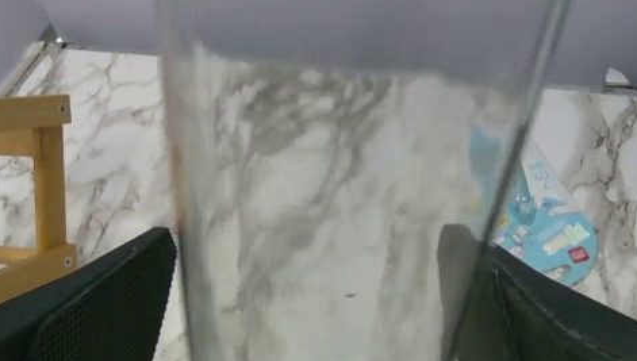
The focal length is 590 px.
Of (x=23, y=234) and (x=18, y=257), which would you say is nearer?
(x=18, y=257)

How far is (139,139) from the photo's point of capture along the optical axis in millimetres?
588

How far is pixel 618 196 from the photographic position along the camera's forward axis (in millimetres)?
441

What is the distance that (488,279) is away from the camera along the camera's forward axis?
0.11 m

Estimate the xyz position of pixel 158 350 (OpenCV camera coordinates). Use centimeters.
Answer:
(-12.0, 12.8, 44.6)

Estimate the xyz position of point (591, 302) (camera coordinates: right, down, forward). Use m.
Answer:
(0.045, 0.020, 0.095)

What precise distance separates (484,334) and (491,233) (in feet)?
1.16

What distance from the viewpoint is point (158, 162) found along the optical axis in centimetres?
56.3

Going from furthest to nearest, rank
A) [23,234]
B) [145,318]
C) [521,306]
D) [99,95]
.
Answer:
[99,95] > [23,234] > [145,318] > [521,306]

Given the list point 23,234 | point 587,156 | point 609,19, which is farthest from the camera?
point 23,234

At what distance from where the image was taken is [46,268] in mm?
389

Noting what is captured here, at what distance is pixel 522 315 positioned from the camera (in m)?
0.09

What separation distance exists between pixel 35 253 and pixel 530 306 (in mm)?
389

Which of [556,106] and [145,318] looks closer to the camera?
[145,318]

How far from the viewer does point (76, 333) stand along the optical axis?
0.307 ft

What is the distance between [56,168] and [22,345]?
351 millimetres

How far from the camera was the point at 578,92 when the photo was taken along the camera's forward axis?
0.51m

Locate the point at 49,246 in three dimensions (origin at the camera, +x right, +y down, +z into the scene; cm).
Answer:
(-18.2, 4.5, 40.1)

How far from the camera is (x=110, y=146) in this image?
1.940 ft

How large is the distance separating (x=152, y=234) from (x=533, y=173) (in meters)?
0.39

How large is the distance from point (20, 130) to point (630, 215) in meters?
0.43

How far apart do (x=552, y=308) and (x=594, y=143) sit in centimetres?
43.0
